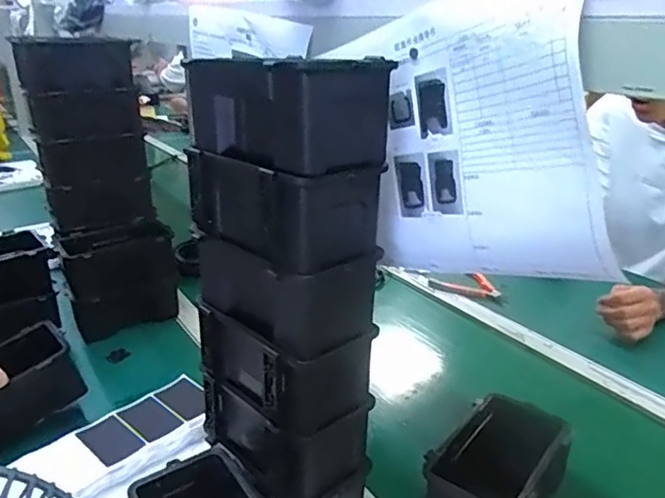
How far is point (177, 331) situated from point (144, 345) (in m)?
0.055

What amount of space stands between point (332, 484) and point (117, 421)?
0.315 meters

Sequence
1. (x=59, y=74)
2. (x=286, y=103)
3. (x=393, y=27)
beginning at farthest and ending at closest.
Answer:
(x=59, y=74) → (x=393, y=27) → (x=286, y=103)

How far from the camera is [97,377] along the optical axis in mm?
840

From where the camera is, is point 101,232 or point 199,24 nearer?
point 199,24

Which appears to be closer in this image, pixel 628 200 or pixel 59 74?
pixel 59 74

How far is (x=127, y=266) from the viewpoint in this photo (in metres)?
0.894

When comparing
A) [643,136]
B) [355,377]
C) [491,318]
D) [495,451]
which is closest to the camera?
[355,377]

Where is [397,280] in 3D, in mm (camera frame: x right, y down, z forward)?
(133, 64, 1151)

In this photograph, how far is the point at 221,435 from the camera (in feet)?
1.928

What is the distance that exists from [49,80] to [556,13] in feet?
2.754

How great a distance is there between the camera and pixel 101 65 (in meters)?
0.919

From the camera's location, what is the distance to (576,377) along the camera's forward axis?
85.3cm

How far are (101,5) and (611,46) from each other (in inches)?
47.68

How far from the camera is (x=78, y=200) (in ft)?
3.178

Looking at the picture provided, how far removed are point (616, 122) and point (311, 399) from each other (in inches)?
43.42

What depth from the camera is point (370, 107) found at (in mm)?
427

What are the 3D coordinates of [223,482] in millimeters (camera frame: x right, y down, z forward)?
(-113, 243, 586)

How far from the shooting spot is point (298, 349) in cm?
46.6

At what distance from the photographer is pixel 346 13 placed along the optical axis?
1.670 feet

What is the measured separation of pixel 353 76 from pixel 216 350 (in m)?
0.301

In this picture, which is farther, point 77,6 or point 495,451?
point 77,6

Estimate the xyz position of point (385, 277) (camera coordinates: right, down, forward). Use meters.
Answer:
(0.108, 0.059, 1.162)
